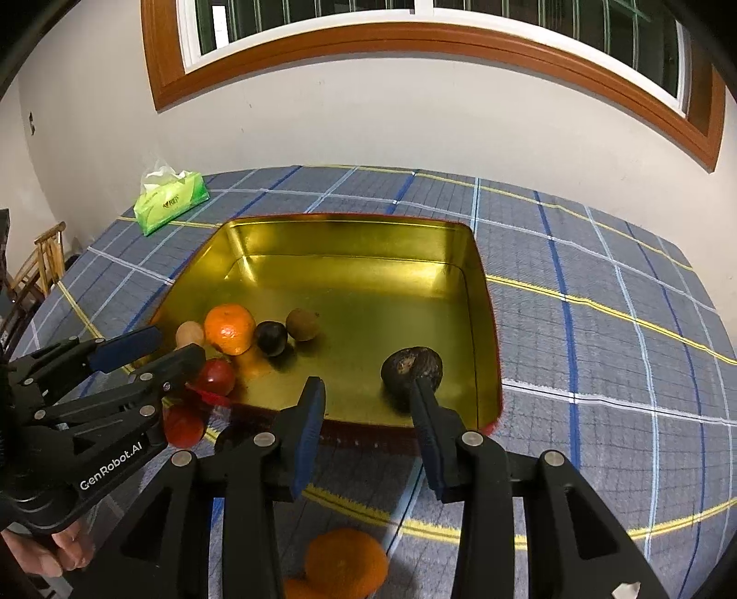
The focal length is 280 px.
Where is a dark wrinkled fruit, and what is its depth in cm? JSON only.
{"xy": [405, 365], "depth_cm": 16.9}
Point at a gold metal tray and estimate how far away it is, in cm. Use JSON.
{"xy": [387, 284], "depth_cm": 24.9}
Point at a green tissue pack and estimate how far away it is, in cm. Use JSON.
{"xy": [170, 194], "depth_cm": 35.7}
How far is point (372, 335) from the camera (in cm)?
21.4
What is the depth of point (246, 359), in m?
0.20
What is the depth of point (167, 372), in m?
0.12
